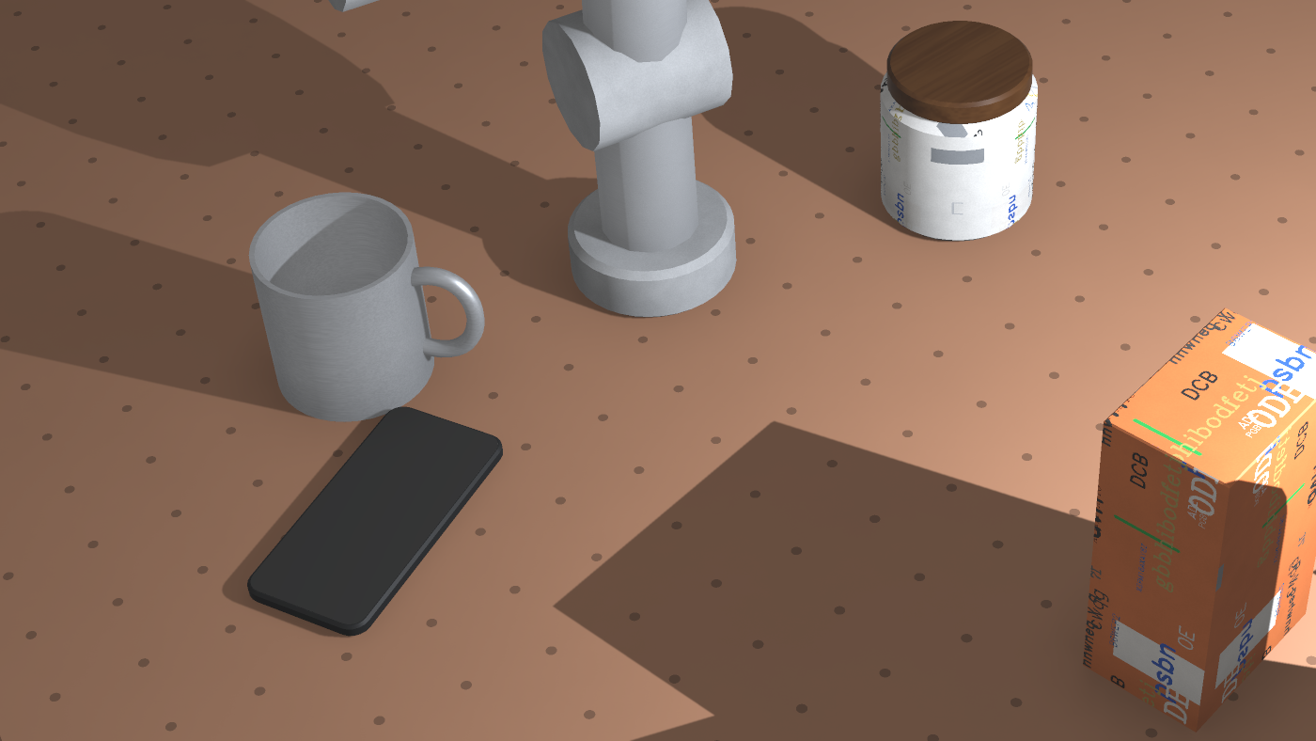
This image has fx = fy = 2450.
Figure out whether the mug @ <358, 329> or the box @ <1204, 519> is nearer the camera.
The box.
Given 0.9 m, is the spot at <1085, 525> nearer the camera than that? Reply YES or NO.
NO.
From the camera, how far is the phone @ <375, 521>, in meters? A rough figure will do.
1.3 m.
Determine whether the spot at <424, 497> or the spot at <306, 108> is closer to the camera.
The spot at <424, 497>.
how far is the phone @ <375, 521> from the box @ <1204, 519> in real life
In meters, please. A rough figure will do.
0.4 m.
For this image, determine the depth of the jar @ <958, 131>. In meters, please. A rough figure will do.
1.4 m.
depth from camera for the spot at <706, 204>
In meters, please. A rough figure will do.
1.4 m.
